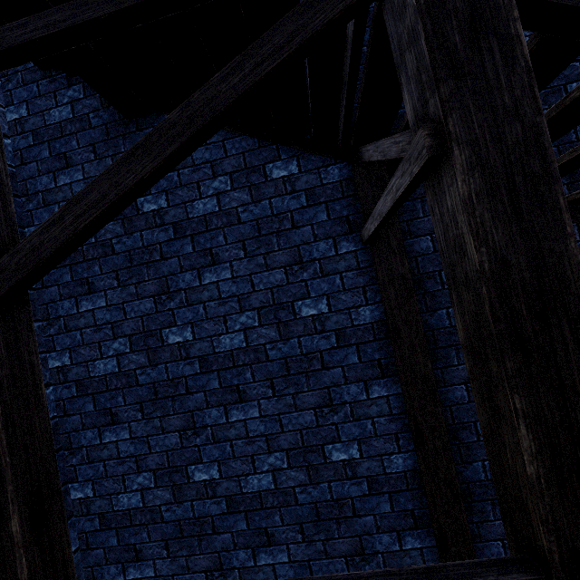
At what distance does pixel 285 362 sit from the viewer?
3.04 meters

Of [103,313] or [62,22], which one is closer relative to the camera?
[62,22]

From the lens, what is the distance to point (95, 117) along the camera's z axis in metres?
3.36

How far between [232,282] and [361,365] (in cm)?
160

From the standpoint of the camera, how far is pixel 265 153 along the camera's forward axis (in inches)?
123

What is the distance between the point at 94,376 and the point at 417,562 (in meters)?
3.88

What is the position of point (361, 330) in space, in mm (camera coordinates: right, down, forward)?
(725, 411, 2957)

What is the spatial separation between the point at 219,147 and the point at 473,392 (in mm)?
3184

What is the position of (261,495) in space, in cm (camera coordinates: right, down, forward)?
(-30, 215, 304)

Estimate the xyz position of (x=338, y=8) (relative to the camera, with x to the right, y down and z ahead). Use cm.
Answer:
(19, -111, 114)

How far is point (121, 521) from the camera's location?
3.21 metres

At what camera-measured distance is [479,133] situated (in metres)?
1.03

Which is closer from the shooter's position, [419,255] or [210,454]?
[419,255]

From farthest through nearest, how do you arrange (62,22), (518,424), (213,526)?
1. (213,526)
2. (62,22)
3. (518,424)

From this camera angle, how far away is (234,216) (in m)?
3.14

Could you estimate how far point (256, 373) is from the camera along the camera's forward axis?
307 centimetres

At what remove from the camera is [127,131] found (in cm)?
331

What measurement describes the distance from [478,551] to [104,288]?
4.69 meters

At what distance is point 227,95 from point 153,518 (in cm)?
405

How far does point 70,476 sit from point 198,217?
328 centimetres

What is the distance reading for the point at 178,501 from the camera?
10.3 feet

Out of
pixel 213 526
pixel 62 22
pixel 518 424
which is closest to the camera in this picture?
pixel 518 424
